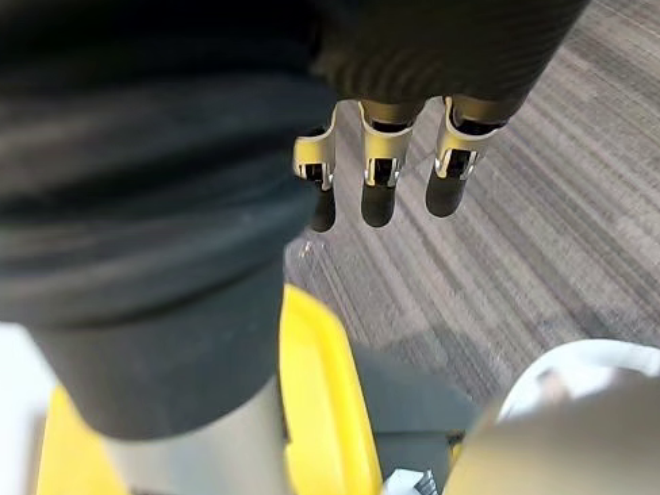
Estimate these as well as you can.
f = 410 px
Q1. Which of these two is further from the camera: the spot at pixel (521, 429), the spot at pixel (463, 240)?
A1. spot at pixel (463, 240)

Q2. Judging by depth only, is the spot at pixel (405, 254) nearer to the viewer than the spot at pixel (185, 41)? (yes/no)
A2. No.

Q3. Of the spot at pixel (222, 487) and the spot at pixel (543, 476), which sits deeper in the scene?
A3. spot at pixel (543, 476)

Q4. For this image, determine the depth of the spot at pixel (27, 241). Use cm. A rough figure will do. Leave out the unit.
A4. 5

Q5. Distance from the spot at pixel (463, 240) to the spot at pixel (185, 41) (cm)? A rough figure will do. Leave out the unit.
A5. 64

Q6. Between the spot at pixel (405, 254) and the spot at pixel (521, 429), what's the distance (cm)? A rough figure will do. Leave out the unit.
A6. 57

